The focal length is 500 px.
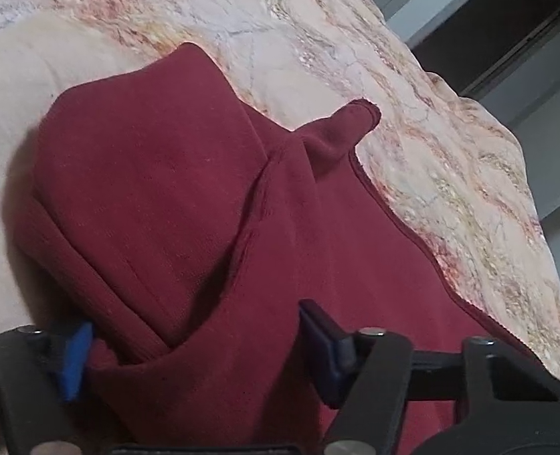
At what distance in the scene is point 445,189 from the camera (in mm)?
586

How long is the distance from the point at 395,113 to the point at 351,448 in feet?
2.154

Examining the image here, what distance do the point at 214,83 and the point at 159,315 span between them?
109 mm

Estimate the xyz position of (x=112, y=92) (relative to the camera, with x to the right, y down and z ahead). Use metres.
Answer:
(-0.055, -0.045, 0.157)

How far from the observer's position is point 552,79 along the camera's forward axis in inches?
132.92

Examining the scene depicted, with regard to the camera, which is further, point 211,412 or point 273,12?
point 273,12

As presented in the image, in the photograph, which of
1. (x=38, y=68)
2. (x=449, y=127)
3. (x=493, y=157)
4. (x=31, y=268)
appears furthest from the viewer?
(x=493, y=157)

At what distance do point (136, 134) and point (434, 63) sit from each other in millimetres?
4201

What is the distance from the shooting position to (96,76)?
0.193 m

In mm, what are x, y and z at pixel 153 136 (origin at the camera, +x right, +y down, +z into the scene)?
(-41, -29, 157)

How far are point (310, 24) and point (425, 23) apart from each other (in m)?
2.287

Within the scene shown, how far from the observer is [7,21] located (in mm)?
166

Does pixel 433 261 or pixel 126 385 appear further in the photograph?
pixel 433 261

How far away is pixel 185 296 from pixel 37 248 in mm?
41

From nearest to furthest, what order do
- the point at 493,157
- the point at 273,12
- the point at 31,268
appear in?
the point at 31,268 < the point at 273,12 < the point at 493,157

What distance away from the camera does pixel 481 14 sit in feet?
12.270

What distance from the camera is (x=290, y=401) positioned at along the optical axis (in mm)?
122

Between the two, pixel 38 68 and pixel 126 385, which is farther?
pixel 38 68

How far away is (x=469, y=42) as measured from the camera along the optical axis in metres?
3.887

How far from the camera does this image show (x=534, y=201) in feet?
7.181

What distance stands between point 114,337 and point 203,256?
1.51 inches

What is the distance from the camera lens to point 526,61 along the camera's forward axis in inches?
143.50

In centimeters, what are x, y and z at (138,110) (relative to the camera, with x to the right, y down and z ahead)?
(-4.7, -3.9, 15.9)
